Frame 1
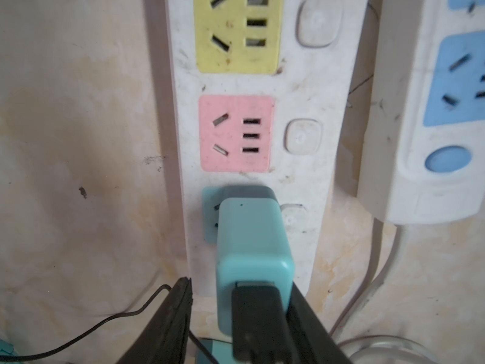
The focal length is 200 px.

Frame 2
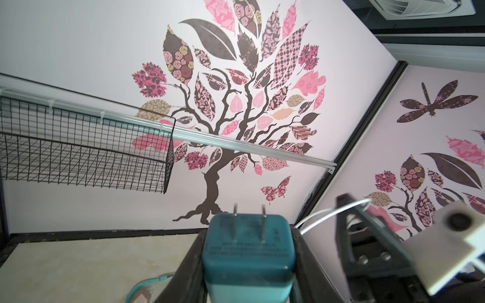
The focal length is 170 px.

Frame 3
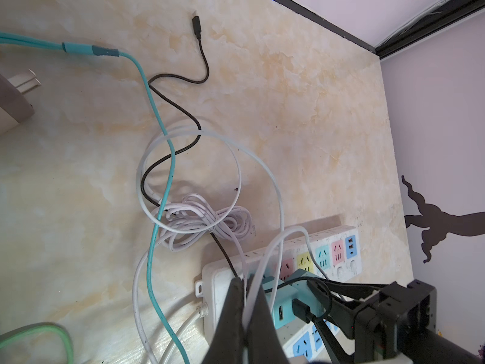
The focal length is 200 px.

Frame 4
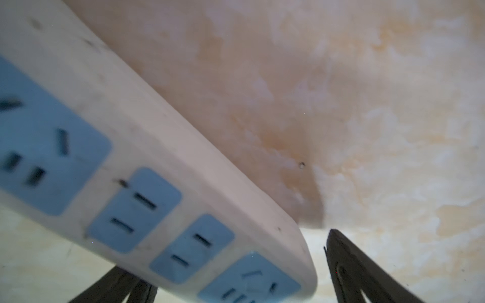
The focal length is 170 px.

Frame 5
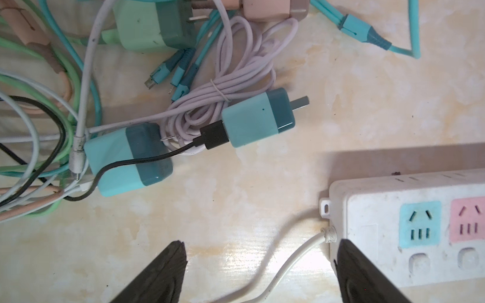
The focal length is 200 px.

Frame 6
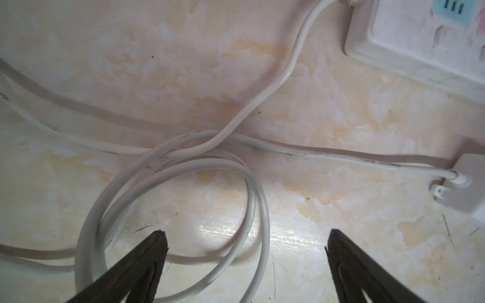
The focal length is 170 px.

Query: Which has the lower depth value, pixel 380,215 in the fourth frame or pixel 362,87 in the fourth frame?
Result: pixel 362,87 in the fourth frame
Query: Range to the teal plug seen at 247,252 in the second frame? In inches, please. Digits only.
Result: 2.8
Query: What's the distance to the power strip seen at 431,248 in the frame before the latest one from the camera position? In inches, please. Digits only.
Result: 5.8
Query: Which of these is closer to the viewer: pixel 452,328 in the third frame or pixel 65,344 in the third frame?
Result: pixel 65,344 in the third frame
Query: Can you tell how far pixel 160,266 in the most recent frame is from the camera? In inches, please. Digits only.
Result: 3.6
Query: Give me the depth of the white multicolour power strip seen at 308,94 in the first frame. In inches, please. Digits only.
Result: 3.5
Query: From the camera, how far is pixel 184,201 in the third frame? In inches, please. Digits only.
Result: 8.8
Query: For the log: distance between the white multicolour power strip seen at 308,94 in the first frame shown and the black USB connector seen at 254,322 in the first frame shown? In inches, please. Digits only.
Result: 3.2
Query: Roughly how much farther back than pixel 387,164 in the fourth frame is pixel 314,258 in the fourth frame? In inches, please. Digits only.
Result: 0.9
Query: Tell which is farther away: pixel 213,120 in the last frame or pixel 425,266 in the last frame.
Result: pixel 425,266 in the last frame
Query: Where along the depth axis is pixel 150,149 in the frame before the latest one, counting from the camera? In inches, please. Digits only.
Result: 5.6
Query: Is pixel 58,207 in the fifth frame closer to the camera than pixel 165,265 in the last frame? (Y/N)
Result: N
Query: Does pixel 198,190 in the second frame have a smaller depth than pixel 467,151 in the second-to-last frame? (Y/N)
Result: N
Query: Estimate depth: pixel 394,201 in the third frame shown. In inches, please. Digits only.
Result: 22.4
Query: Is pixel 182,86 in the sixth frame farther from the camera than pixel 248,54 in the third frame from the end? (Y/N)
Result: Y
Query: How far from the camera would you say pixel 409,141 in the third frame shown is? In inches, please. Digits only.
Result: 24.4
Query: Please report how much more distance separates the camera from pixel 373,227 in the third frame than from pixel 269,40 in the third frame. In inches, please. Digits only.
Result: 6.2
